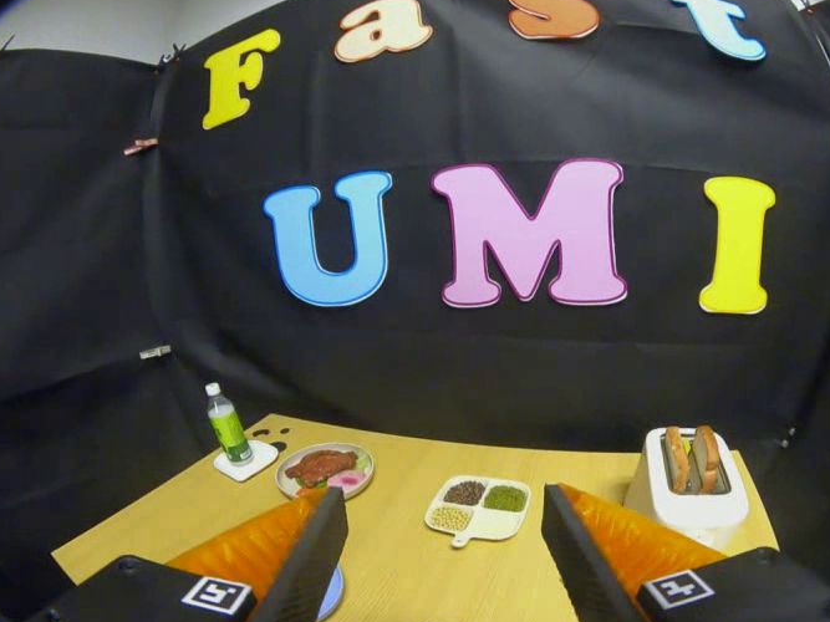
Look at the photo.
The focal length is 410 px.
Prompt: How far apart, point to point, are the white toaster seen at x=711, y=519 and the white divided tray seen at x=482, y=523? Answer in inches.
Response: 14.1

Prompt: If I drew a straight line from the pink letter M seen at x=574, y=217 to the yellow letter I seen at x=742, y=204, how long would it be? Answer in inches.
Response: 13.5

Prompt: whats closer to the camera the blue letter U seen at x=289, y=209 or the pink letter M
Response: pink letter M

